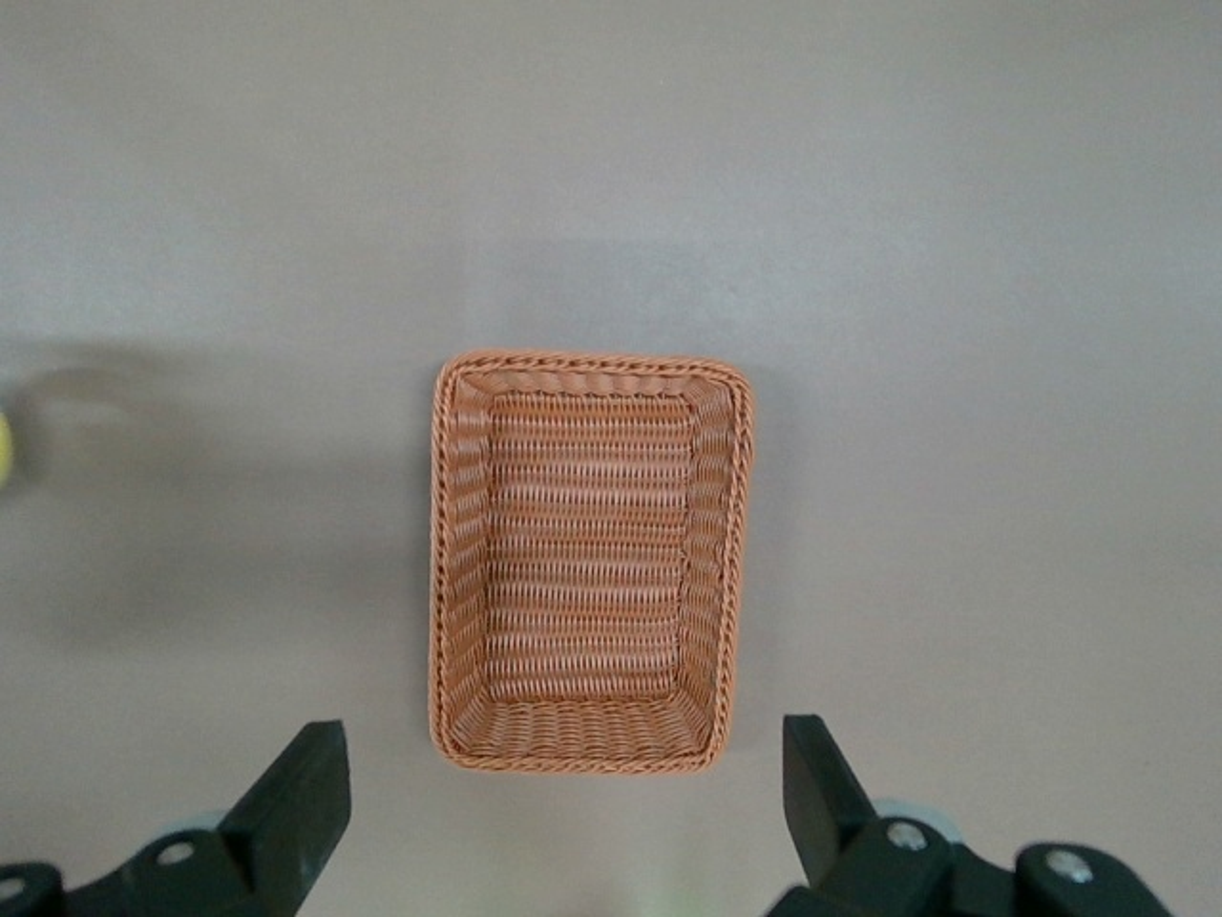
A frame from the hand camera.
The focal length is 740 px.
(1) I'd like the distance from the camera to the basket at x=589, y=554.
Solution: Roughly 25.1 in.
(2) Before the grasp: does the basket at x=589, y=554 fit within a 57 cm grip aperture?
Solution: yes
